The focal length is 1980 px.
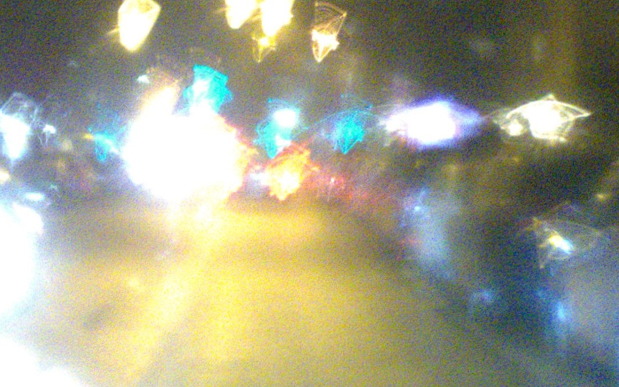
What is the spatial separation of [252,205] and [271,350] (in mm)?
38266

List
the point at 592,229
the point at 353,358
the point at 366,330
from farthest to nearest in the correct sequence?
the point at 366,330, the point at 353,358, the point at 592,229

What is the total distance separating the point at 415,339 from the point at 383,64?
157ft

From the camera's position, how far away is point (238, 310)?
66.7 feet

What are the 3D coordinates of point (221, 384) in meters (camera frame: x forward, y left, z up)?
(13.38, 0.60, -1.28)

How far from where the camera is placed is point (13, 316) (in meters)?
17.6

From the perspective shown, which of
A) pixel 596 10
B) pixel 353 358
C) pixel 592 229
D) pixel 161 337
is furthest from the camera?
pixel 596 10

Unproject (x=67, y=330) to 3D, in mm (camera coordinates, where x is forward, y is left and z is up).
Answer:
(17354, 2121, -1193)

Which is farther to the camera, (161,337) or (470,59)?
(470,59)

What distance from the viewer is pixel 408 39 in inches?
2555

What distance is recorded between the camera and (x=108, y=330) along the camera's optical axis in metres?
17.7

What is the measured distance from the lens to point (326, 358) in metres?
15.3

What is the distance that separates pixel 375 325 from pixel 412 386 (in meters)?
4.93

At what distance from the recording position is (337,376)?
14132mm

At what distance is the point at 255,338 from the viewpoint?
17.1 m

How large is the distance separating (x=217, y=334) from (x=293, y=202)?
37132mm

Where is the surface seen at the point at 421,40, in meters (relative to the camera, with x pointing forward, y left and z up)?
(64.87, -3.66, 4.99)

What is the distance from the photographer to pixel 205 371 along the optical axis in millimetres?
14338

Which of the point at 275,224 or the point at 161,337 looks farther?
the point at 275,224

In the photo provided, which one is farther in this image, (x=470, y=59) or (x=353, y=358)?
(x=470, y=59)

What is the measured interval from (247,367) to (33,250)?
3859mm

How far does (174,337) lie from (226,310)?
2933 mm

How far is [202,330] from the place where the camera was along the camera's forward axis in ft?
57.0
